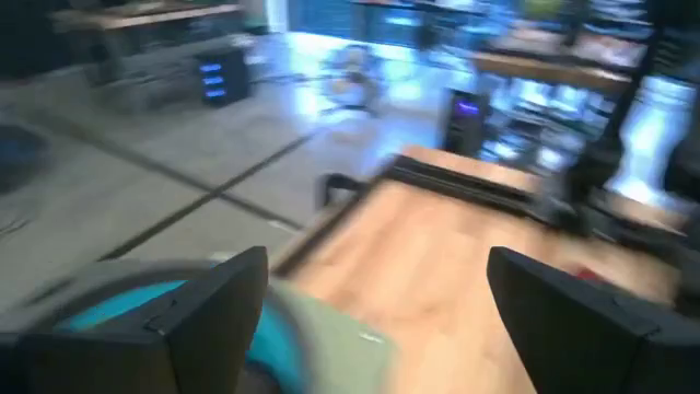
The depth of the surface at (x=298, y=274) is fifty-five centimetres.
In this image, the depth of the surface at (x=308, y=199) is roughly two hundred twenty-five centimetres.
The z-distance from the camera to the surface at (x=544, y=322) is eight centimetres.
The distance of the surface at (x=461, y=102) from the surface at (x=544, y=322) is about two hundred fifty centimetres.
